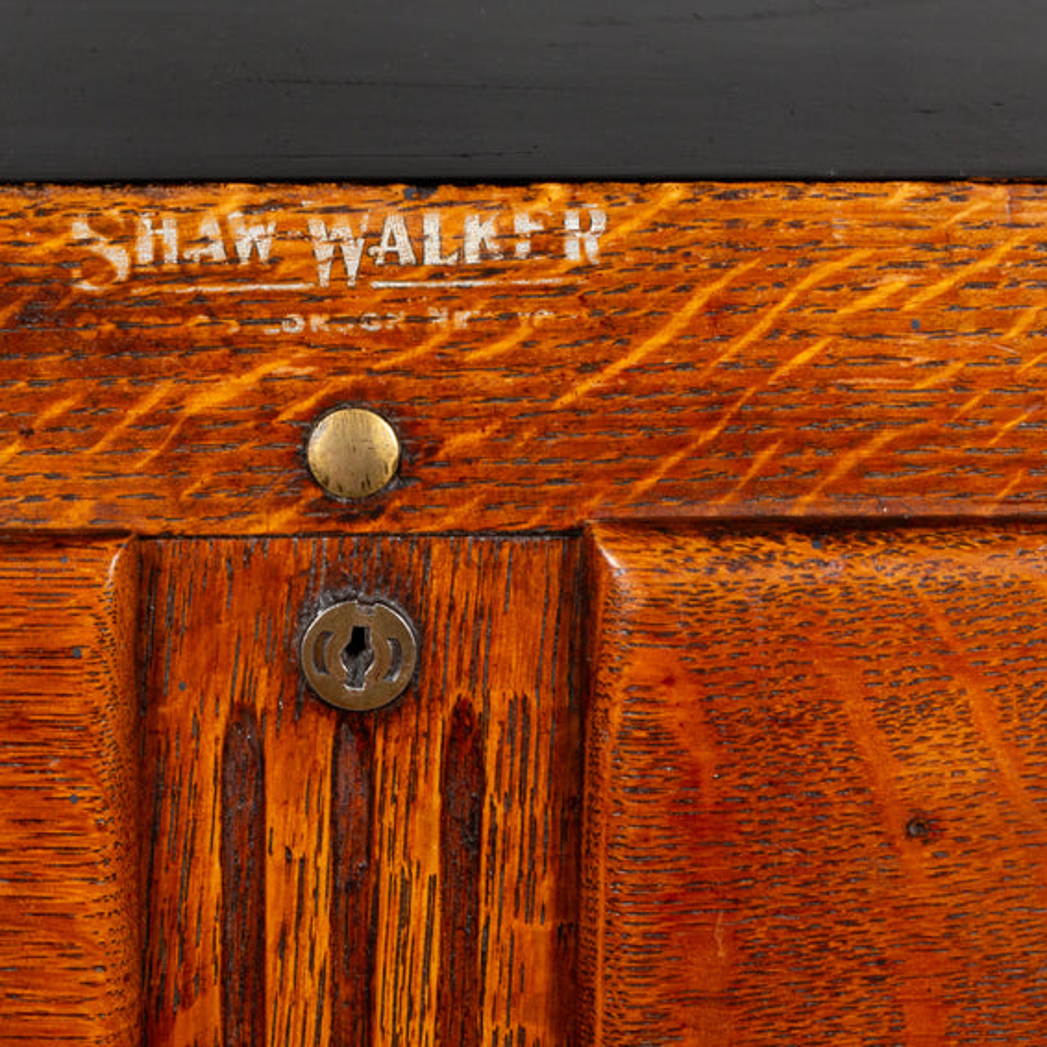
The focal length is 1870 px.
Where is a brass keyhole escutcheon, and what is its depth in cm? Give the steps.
Position in the image: (359, 655)
Edges: (304, 665), (417, 644)
Apparent size = √((417 - 304)² + (665 - 644)²) = 115 px
Physical size ≈ 1.9 cm
Distance = focal length × physical size / apparent size = 1870 × 1.9 / 115 = 30.9 cm
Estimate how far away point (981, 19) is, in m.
0.306
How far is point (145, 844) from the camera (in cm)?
31.4
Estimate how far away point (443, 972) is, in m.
0.316
